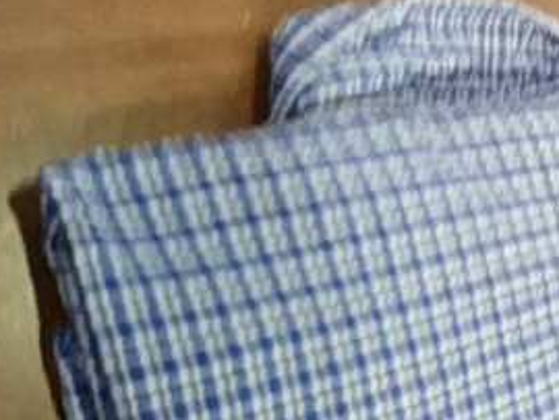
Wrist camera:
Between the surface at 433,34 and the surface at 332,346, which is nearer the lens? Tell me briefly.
The surface at 332,346, I think.
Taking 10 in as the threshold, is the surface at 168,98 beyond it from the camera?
No.
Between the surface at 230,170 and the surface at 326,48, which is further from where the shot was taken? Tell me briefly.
The surface at 326,48 is further away.
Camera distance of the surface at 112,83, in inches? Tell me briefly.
6.4 in or so.
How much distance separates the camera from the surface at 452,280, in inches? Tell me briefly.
Close to 6.6 in.
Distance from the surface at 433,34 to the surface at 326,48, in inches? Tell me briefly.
It comes to 1.5 in.
